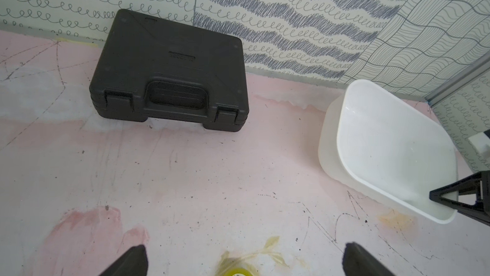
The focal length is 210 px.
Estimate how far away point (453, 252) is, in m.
0.407
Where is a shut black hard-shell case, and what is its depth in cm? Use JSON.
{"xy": [170, 69], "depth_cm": 33.4}
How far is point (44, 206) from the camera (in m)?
0.255
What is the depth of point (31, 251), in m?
0.231
